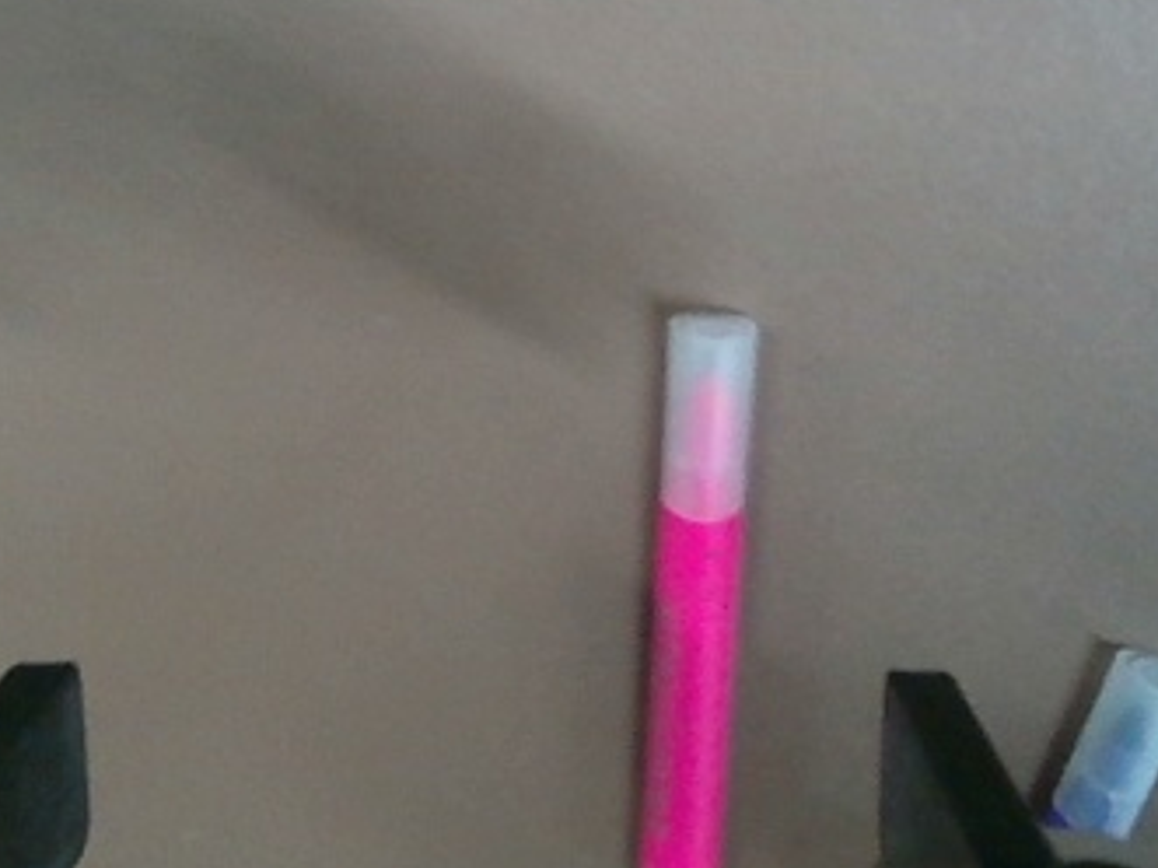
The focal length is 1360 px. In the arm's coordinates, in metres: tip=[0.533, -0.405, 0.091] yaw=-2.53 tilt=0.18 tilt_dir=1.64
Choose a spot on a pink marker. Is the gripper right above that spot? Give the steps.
Pink marker: pixel (711, 348)
Where the gripper would land: (561, 454)
Gap right in the image ~ 0.028 m
Gap up in the image ~ 0.023 m
Image right, in the arm's axes = (cos(yaw), sin(yaw)) = (cos(-2.53), sin(-2.53)) = (-0.819, -0.574)
Image up, in the arm's axes = (-sin(yaw), cos(yaw)) = (0.574, -0.819)
Move = gap right * image right + gap up * image up = 0.028 * (-0.819, -0.574) + 0.023 * (0.574, -0.819) = (-0.010, -0.035) m
Target = tip + move = (0.533, -0.405) + (-0.010, -0.035) = (0.523, -0.440) m
Distance to move = sqrt((-0.010)**2 + (-0.035)**2) = 0.036 m
Lined up (within 0.02 m)? 0.036 >= 0.02, so no
